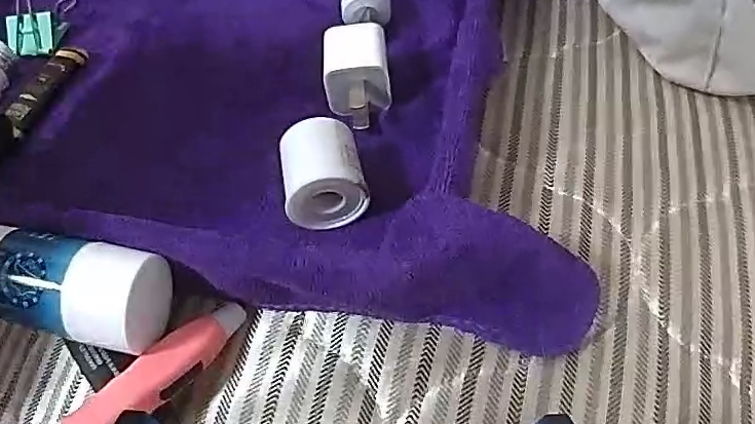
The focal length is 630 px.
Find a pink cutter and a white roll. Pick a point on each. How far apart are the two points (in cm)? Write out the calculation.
Pink cutter: pixel (137, 391), depth ~ 19.5 cm
White roll: pixel (324, 174), depth ~ 21.3 cm
Gap across the image ~ 9.4 cm
Depth gap = 21.3 - 19.5 = 1.8 cm
Straight-line distance = sqrt(gap across the image**2 + depth gap**2) = sqrt(9.4**2 + 1.8**2) = 9.6 cm
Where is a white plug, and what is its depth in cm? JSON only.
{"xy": [350, 66], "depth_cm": 24.1}
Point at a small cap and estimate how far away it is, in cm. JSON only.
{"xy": [366, 0], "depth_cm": 27.4}
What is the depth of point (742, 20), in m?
0.197
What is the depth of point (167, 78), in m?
0.299
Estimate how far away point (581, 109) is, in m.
0.253
